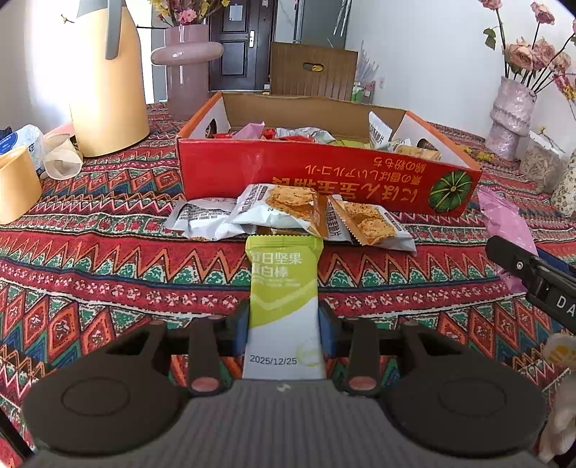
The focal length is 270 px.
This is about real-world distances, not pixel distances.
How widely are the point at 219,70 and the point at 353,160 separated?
4711 mm

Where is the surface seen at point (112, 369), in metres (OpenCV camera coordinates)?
(-0.047, 0.035, 0.056)

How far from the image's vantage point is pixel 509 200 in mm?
350

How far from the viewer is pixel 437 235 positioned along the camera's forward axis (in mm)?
253

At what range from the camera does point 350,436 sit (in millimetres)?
42

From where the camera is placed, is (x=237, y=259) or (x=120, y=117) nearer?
(x=237, y=259)

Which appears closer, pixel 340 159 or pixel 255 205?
pixel 255 205

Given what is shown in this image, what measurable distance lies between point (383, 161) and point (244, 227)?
14.0 centimetres

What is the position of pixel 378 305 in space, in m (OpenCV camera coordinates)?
(0.068, 0.048, 0.184)

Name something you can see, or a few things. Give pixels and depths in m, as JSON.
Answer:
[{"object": "red cardboard box", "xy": [324, 172], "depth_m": 0.239}, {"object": "tall yellow jug", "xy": [104, 82], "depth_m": 0.277}, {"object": "pink vase", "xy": [187, 64], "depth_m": 0.408}]

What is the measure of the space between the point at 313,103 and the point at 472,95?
35.94 inches

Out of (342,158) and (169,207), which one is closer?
(342,158)

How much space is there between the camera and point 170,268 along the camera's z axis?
195 millimetres

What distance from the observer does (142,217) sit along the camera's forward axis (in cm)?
23.6

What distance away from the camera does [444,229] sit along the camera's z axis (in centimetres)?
26.3

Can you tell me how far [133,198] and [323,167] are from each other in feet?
0.669

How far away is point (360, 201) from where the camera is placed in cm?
26.4

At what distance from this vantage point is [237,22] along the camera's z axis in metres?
3.317
